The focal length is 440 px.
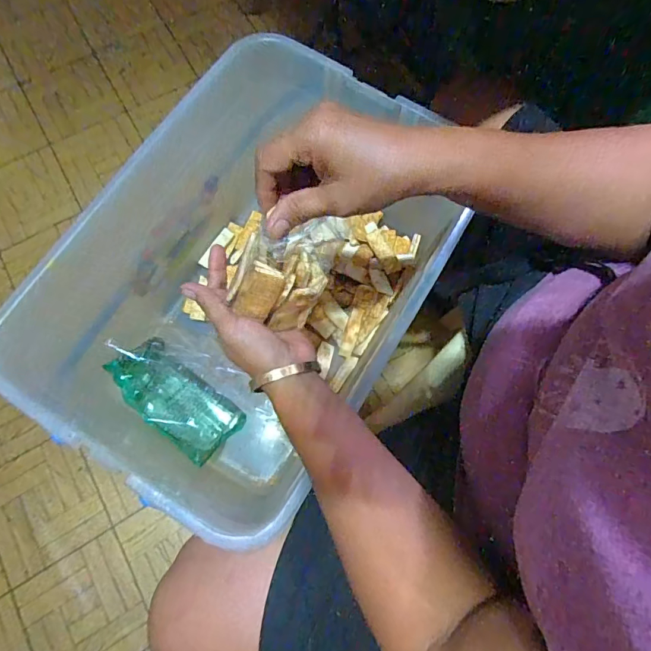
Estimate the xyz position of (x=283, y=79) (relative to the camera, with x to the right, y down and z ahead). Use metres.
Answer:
(-0.051, -0.298, 0.531)

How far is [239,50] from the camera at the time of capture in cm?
48.4

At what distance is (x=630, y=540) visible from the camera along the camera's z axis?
0.178 metres

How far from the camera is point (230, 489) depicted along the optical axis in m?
0.574

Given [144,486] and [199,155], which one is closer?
[144,486]

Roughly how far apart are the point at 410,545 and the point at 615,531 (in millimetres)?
140

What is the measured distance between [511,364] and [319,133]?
22.1cm

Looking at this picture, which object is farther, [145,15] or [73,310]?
[145,15]

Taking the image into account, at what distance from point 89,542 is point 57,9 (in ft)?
4.376

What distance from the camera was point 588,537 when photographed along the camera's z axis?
0.188 m

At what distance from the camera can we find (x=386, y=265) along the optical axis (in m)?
0.635

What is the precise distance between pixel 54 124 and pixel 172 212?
2.631ft

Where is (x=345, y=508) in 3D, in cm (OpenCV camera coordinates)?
(1.5, 13.2, 31.4)

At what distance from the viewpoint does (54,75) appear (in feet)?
3.649

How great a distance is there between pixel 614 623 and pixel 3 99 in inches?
59.34

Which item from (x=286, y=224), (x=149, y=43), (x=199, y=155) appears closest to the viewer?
(x=286, y=224)

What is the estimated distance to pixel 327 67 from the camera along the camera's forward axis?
494 mm

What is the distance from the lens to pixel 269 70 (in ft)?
1.680

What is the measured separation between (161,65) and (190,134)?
2.756 feet

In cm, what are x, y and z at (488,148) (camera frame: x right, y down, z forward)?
(11.0, -12.0, 30.0)

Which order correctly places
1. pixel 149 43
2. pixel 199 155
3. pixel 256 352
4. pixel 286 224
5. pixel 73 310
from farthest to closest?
pixel 149 43 → pixel 199 155 → pixel 73 310 → pixel 256 352 → pixel 286 224

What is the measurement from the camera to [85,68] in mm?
1122
